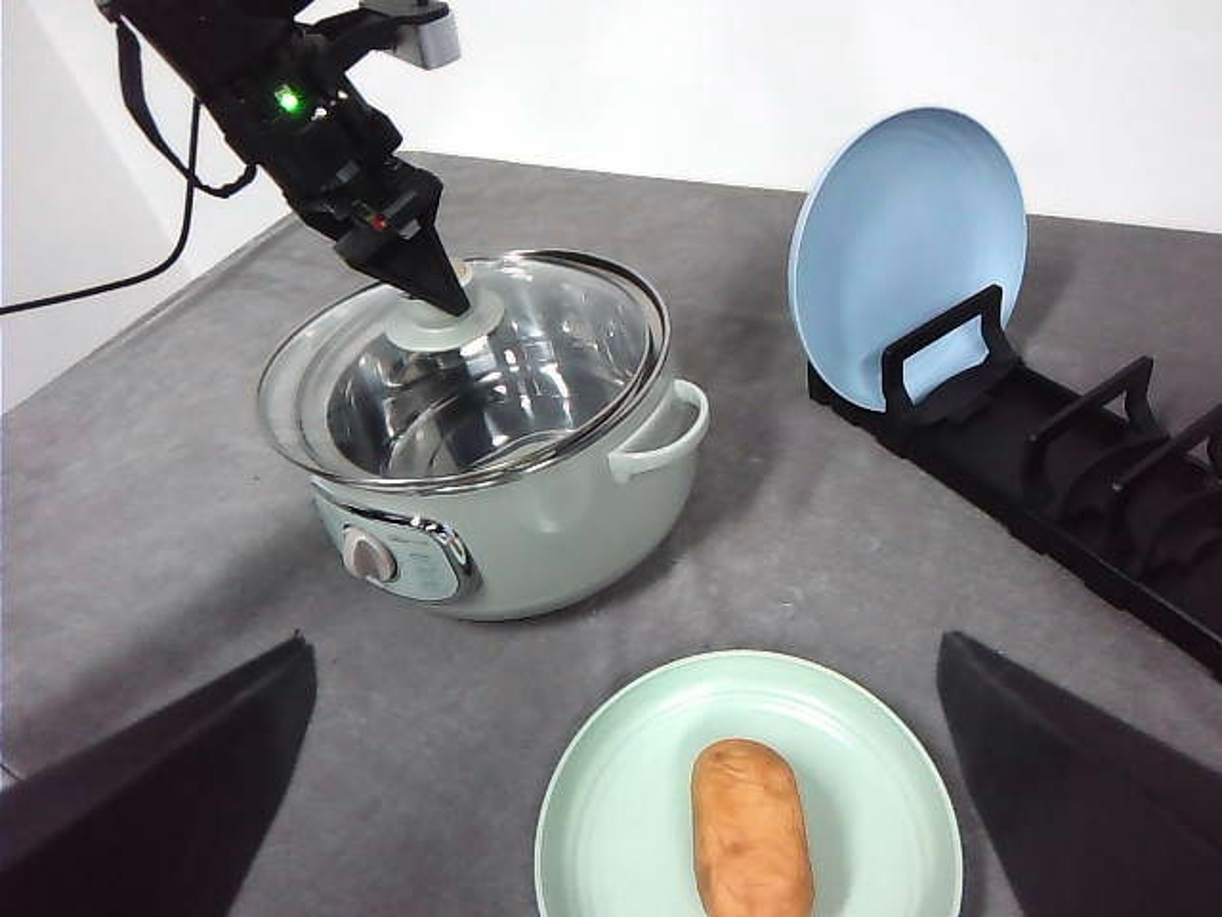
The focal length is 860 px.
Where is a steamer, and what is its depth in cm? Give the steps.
Location: (501, 526)
Endpoints: (323, 518), (670, 345)
Apparent size = sqrt((670 - 323)^2 + (518 - 345)^2) = 388 px
Real size: about 23.2 cm
Depth = focal length * real size / apparent size = 860 * 23.2 / 388 = 51.4 cm
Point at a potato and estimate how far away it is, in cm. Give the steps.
Location: (749, 831)
Endpoints: (694, 829), (805, 826)
Apparent size = sqrt((805 - 694)^2 + (829 - 826)^2) = 111 px
Real size: about 5.1 cm
Depth = focal length * real size / apparent size = 860 * 5.1 / 111 = 39.5 cm
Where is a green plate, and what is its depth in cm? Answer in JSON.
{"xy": [621, 805], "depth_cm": 45.2}
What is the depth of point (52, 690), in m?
0.584
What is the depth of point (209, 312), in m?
0.914
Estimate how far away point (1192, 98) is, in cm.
66.8
